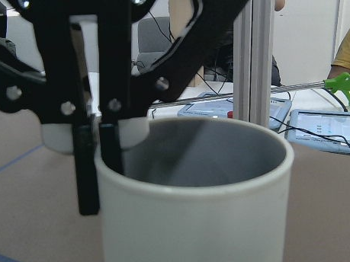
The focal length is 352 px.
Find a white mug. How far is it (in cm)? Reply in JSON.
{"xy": [195, 208], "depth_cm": 11.2}
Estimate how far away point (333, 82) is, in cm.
104.8
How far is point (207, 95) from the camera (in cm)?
115.3
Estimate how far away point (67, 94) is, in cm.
13.0
